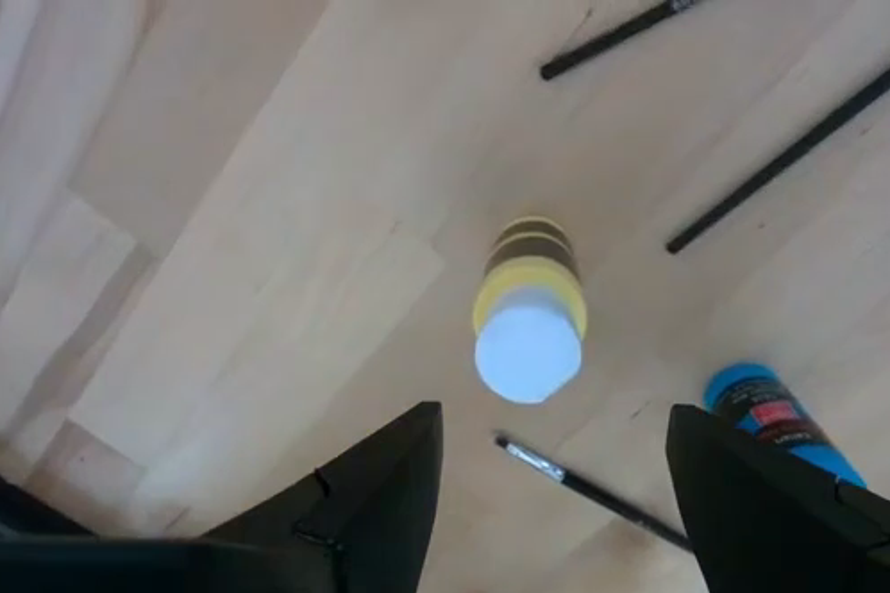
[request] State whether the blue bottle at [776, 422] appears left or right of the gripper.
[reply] right
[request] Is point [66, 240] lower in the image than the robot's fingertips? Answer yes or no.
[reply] no
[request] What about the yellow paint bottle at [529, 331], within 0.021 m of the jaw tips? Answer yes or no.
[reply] no
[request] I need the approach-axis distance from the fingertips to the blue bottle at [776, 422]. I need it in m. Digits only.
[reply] 0.085
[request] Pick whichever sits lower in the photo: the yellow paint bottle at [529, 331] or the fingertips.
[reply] the fingertips
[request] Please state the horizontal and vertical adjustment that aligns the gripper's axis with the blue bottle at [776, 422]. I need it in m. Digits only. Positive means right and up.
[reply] 0.088, -0.047
